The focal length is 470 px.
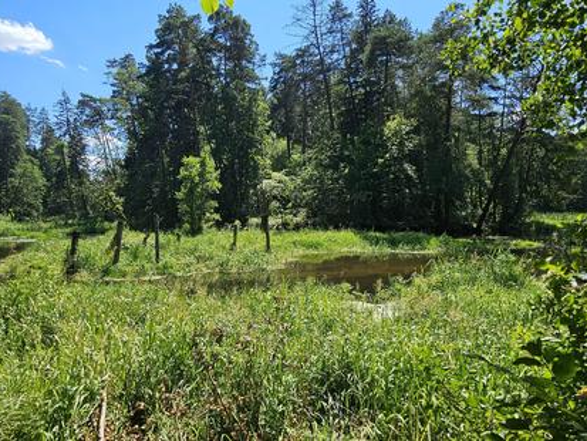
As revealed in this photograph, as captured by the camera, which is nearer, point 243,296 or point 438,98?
point 243,296

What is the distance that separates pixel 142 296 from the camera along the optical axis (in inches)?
345

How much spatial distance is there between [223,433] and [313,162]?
94.9 feet

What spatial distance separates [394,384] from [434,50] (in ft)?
83.9

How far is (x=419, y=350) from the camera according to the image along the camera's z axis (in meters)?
4.52

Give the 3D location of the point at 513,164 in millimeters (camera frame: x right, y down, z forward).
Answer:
(13213, -3376, 29072)

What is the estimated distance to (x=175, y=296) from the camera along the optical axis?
9.15m

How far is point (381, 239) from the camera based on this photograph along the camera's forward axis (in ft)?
75.0

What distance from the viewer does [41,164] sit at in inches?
2651

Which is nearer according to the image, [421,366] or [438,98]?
[421,366]

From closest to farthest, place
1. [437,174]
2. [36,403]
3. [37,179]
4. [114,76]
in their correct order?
[36,403], [437,174], [114,76], [37,179]

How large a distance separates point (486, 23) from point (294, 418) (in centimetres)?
341

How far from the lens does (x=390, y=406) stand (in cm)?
444

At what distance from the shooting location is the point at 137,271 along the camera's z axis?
14.2 m

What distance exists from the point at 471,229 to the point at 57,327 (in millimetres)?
25827

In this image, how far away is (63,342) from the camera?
220 inches

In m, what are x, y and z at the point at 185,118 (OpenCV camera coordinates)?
(-8.93, -8.38, 38.84)

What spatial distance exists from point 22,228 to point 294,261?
1136 inches

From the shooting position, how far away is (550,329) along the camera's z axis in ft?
15.0

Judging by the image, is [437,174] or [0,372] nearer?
[0,372]

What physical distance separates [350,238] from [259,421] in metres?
19.2

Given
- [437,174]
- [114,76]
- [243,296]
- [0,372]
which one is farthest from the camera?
[114,76]

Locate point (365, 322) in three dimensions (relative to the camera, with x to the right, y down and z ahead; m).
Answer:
(1.04, 1.46, 6.87)
